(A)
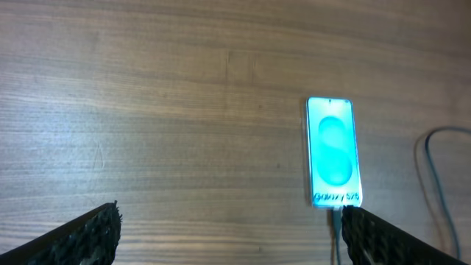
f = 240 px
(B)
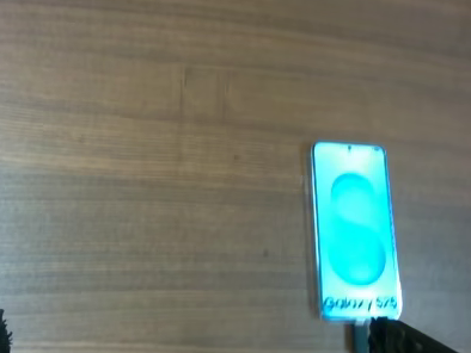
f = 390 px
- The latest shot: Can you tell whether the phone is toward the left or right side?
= right
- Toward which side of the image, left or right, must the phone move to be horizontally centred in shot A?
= left
